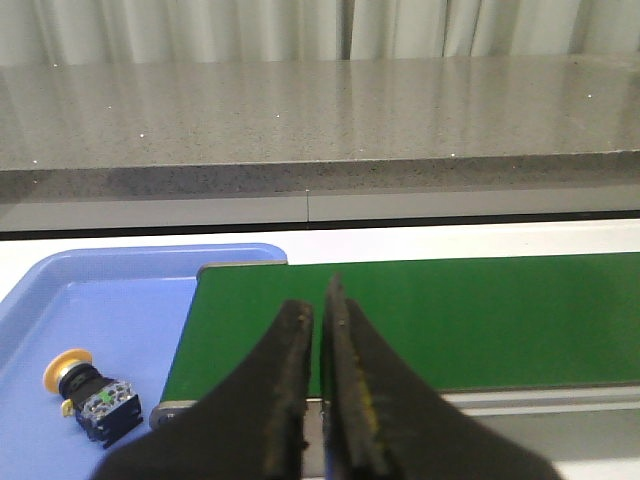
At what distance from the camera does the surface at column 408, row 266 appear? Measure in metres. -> 0.433 meters or so.
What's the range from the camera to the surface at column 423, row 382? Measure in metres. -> It's roughly 0.079 meters from the lens.
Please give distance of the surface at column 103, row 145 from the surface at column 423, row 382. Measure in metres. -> Estimated: 0.652 meters.
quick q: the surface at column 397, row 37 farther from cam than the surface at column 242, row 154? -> yes
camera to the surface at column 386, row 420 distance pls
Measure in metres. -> The camera is 0.067 meters from the surface at column 386, row 420.
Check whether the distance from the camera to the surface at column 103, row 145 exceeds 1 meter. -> no
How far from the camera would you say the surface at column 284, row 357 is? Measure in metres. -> Its depth is about 0.087 meters.
